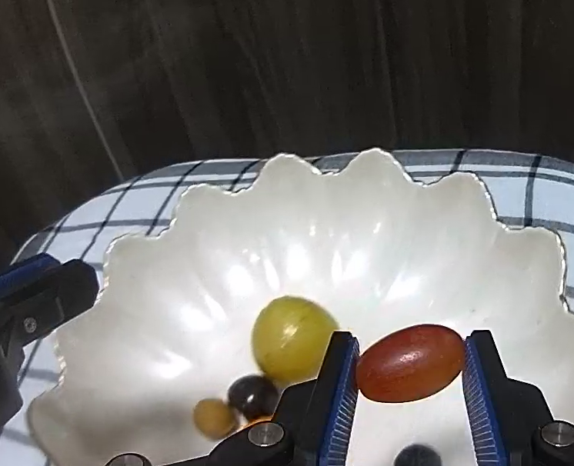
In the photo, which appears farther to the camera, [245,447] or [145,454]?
[145,454]

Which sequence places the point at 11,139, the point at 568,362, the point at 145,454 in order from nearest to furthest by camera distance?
the point at 568,362, the point at 145,454, the point at 11,139

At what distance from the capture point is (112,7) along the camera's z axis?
0.486m

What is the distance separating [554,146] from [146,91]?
50.3cm

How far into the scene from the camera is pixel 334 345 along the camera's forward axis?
113 mm

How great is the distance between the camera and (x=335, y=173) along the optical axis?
0.972 feet

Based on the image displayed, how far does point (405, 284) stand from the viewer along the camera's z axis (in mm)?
275

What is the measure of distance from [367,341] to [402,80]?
1.787 feet

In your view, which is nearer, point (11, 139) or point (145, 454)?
point (145, 454)

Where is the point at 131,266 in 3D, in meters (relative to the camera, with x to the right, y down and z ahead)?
(-0.101, 0.021, 0.293)

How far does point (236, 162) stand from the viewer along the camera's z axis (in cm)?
45.1

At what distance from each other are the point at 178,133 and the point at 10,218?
257mm

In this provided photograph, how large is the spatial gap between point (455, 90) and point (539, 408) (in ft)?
1.952

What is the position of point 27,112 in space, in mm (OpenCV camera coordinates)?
(-322, -135, 498)

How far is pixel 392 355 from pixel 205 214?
21.9 centimetres

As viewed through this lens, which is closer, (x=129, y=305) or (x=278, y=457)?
(x=278, y=457)

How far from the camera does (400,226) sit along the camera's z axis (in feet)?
0.909

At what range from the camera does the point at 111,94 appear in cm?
54.3

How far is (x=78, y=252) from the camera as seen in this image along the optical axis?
408 mm

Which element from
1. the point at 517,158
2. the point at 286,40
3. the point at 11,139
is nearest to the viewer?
the point at 517,158

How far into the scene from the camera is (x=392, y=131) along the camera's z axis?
2.596ft

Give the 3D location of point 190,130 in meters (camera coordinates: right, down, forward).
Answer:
(-0.134, -0.134, 0.621)

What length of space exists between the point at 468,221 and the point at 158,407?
0.691ft
